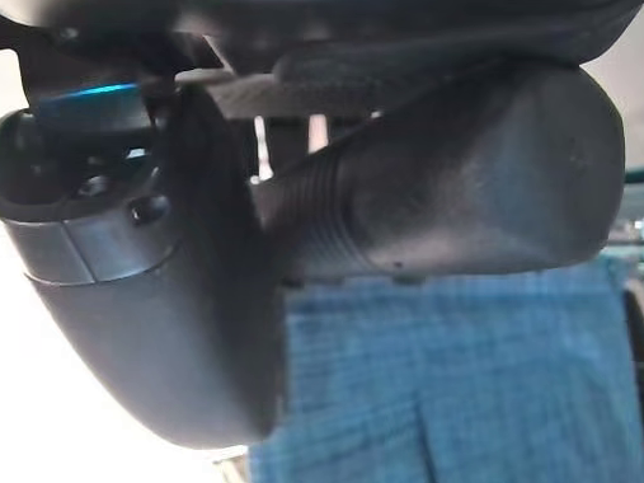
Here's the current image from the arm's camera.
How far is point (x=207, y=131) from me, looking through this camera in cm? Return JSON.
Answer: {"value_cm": 6.3}
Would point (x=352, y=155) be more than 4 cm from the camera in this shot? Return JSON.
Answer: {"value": true}
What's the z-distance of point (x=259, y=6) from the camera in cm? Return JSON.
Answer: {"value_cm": 4.6}
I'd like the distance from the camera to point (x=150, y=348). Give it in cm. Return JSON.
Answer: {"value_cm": 6.5}
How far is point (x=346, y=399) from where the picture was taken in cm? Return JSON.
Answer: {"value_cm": 18.4}
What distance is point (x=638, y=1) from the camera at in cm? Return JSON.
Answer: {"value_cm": 5.5}
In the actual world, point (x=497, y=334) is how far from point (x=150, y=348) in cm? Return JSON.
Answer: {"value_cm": 23.5}
